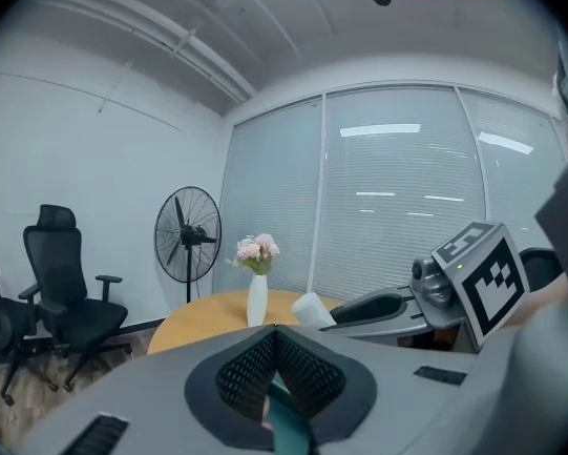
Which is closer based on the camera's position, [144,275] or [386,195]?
[386,195]

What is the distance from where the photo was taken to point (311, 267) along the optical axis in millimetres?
1096

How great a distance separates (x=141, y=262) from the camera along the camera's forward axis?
1.201 m

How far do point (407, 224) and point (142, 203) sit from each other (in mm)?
2144

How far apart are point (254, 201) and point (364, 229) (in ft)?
3.148

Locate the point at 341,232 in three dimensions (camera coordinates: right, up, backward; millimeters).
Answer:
(389, -32, -1037)

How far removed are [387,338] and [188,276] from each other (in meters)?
1.503

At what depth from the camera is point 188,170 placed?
159.9cm

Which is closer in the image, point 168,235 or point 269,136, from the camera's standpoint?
point 168,235

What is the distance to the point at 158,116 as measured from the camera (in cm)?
122.6

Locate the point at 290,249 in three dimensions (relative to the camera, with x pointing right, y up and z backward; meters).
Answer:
(0.049, -0.169, -1.207)

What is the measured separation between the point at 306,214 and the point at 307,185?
9.09 inches

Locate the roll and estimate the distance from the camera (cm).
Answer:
[311,309], 15.1 cm

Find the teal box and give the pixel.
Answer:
(290, 439)

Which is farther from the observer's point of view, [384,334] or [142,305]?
[142,305]

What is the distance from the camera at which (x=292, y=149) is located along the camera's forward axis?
4.300ft

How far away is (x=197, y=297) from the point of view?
1.575 m

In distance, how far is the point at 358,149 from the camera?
1.037 meters

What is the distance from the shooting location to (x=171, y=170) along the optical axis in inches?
56.60
